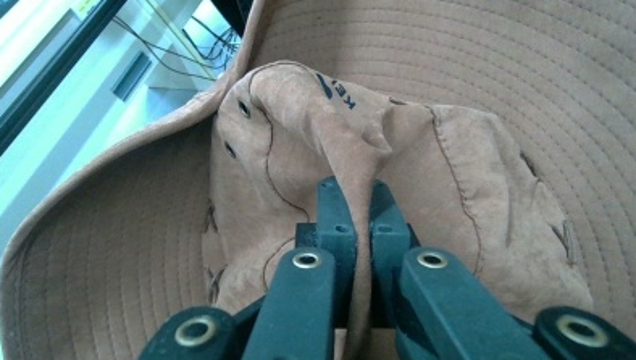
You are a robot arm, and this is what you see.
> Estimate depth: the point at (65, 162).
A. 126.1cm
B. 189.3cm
A. 126.1cm
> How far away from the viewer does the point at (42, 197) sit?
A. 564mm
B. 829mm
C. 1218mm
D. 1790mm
C. 1218mm
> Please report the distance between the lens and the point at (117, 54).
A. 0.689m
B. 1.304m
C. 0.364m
B. 1.304m
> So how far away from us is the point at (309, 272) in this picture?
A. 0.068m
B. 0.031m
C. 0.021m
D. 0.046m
A. 0.068m
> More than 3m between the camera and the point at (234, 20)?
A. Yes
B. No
B. No
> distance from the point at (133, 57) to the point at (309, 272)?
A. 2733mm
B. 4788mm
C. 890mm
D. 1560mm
D. 1560mm
